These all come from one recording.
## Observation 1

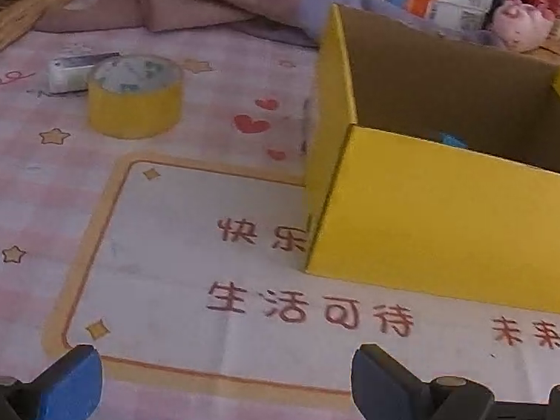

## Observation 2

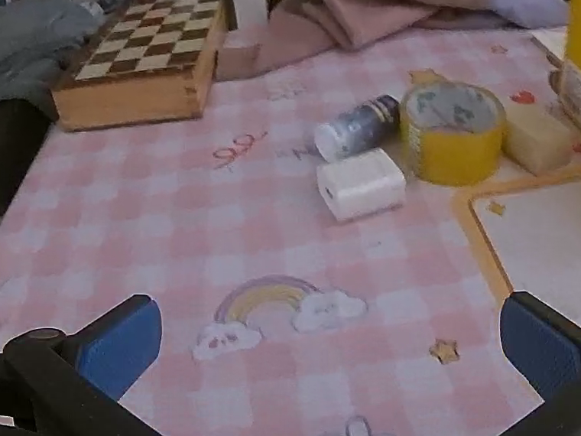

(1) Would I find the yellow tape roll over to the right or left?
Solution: right
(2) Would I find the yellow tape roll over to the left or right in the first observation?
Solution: left
